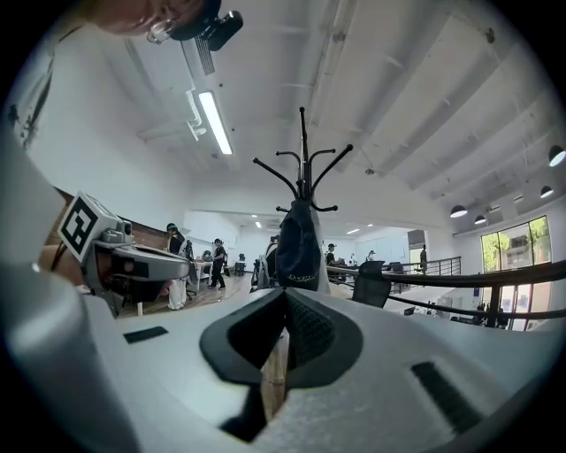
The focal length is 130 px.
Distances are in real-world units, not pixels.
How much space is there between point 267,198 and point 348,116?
2.55 m

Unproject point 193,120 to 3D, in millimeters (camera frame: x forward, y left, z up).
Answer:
(1332, 1232, 1407)

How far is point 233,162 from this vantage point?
305.2cm

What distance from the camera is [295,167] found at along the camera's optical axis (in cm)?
343.7

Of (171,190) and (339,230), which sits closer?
(171,190)

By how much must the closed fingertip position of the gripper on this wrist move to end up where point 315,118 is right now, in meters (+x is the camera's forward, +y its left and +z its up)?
(1.799, -0.543, 1.874)

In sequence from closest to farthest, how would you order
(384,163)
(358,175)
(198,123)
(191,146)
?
(198,123) < (191,146) < (384,163) < (358,175)

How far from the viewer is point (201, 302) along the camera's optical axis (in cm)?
242.4

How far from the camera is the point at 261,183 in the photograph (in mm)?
3438

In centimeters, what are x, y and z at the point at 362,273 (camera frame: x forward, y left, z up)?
(113.7, -75.2, -47.7)

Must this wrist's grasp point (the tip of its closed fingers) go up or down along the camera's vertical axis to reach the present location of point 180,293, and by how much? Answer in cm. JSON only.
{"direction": "down", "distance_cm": 119.9}

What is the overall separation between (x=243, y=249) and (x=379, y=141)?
5.36m

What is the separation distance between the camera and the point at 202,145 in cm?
236.2

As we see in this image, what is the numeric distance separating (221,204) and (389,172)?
4697mm

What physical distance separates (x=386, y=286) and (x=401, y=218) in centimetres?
371.9

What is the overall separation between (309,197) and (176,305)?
284.5cm

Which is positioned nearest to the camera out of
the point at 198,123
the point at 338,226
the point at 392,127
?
the point at 198,123

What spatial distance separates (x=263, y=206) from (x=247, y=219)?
162.3 centimetres

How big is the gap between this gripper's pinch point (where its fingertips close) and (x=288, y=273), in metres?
0.22

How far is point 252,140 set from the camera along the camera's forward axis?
8.350 feet

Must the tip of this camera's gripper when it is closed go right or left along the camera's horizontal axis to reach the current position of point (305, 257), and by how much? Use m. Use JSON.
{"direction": "right", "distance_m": 0.056}

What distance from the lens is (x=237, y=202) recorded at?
3327mm

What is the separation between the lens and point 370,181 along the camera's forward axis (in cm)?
355.4

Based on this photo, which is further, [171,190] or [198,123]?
[171,190]

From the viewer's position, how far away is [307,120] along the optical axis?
2.00 metres

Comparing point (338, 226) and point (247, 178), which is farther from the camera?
point (338, 226)

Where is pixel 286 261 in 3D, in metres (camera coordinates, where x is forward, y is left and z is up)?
(0.333, -0.005, -0.095)
